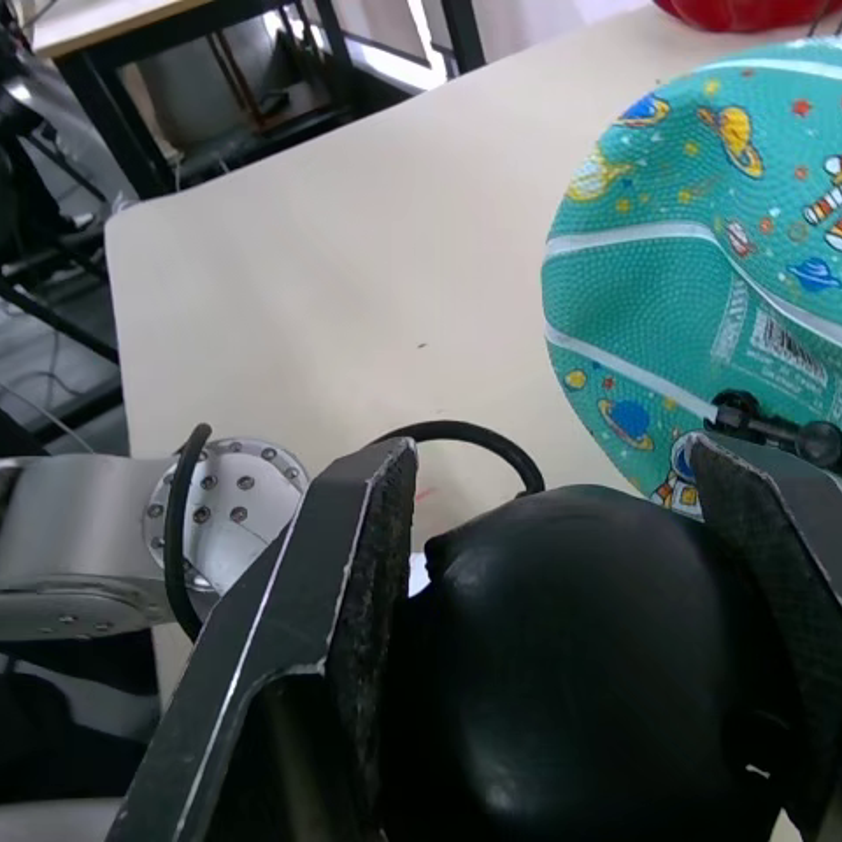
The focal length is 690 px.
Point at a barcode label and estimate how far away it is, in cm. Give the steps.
Location: (772, 341)
Edge pixels: (755, 325), (823, 386)
Apparent size = √((823 − 755)² + (386 − 325)²) = 91 px
Physical size ≈ 2.9 cm
Depth = focal length × physical size / apparent size = 690 × 2.9 / 91 = 22.0 cm
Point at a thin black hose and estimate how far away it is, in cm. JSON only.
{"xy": [183, 618], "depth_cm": 22.4}
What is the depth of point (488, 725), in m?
0.065
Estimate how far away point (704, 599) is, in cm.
7.2
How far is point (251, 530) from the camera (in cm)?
24.6
